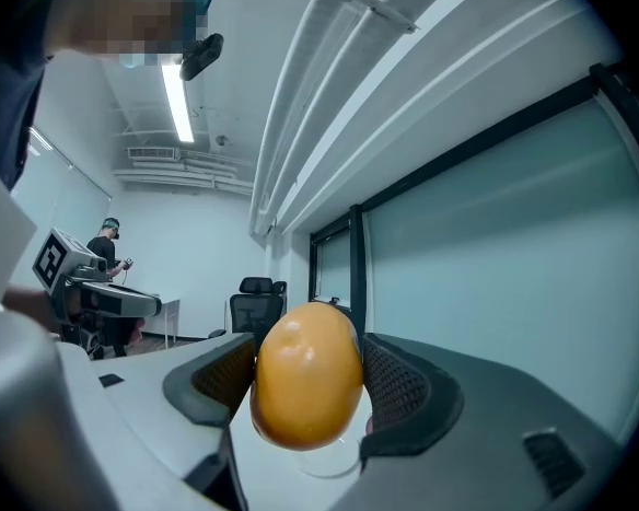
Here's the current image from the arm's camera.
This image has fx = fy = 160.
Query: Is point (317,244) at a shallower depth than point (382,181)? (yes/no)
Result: No
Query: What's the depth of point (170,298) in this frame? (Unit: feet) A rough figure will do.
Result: ~7 ft
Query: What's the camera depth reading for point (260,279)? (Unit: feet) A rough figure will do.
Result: ~5 ft
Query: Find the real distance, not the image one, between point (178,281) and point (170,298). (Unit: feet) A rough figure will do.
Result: ~1 ft
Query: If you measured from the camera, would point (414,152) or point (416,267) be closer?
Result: Point (414,152)
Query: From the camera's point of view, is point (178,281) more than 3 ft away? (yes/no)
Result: Yes
